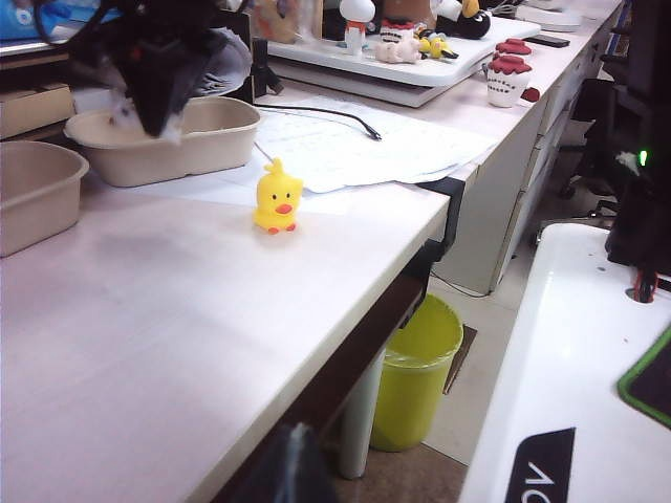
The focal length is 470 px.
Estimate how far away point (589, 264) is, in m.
0.395
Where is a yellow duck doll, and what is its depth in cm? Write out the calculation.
Location: (278, 189)
Opposite edges: (271, 233), (282, 169)
Span in the image = sqrt((282 - 271)^2 + (233 - 169)^2) = 65 px
Real span ≈ 5.5 cm
Depth = focal length * real span / span in the image = 470 * 5.5 / 65 = 39.8 cm
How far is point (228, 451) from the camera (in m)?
0.239
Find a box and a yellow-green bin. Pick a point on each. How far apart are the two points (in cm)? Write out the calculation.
Box: pixel (26, 109), depth ≈ 44.3 cm
Yellow-green bin: pixel (409, 381), depth ≈ 92.9 cm
Offset across the image ≈ 57.2 cm
Depth offset = 92.9 - 44.3 = 48.6 cm
Straight-line distance = sqrt(offset across the image^2 + depth offset^2) = sqrt(57.2^2 + 48.6^2) = 75.1 cm
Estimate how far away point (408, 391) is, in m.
0.945
